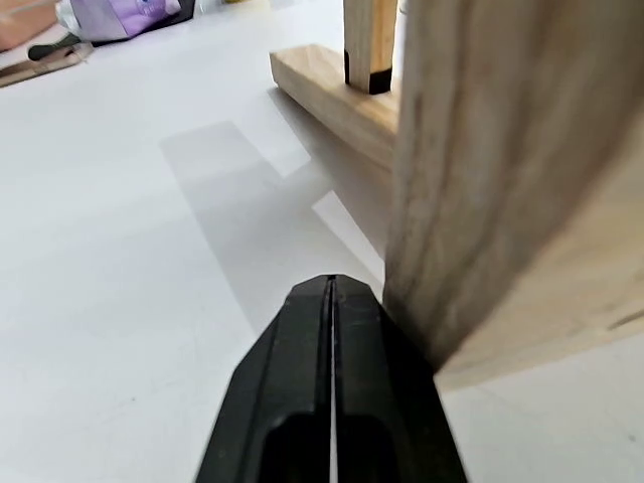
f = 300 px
how about the board near (513, 181), is it farther than 0.03 m from the camera
(Y/N)
Y
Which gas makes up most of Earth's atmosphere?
Nitrogen makes up most of Earth's atmosphere.
is point (464, 238) more distant from the lens than point (168, 248)
(Y/N)
N
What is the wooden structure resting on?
The wooden structure is resting on a white surface.
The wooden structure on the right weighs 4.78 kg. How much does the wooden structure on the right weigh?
The wooden structure on the right weighs 4.78 kg.
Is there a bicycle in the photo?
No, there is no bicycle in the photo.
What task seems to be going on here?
Moving a gripper near a wooden structure
